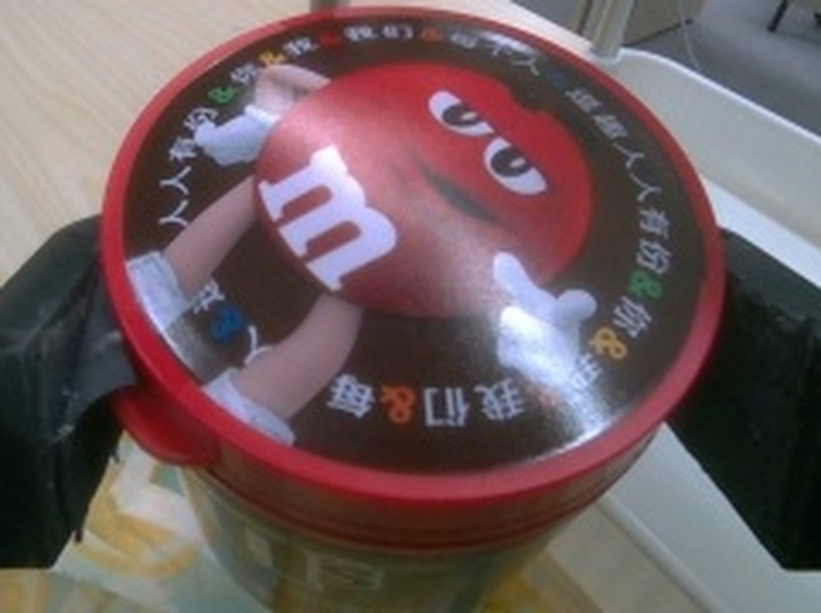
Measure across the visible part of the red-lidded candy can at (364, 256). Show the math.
True size ≈ 6.6 cm
Edge pixels: (195, 62), (583, 506)
Size in the image = √((583 - 195)² + (506 - 62)²) = 590 px
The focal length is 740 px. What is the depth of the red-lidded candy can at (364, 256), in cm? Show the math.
Distance from the camera = focal length · true size / size in the image = 740 · 6.6 / 590 = 8.3 cm
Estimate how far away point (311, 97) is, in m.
0.090
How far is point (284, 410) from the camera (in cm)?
6.6
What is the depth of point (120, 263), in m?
0.076
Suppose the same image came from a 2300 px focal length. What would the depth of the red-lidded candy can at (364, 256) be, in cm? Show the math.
Distance from the camera = focal length · true size / size in the image = 2300 · 6.6 / 590 = 25.7 cm
